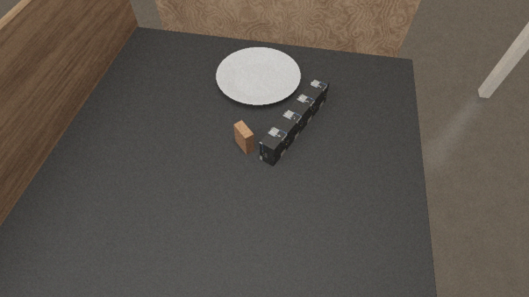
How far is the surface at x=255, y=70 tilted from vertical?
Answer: About 90°
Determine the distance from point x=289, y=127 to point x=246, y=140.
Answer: About 3.9 inches
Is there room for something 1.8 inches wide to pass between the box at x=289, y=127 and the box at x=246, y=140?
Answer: Nope
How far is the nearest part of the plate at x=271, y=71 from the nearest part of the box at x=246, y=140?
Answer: About 3.5 inches
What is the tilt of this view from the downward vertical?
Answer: About 36°
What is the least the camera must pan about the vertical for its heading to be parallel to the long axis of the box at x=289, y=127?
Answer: About 34°
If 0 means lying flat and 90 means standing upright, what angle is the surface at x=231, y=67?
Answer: About 23°
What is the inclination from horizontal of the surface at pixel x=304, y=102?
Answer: About 1°
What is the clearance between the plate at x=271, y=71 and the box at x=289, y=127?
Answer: About 1.5 inches
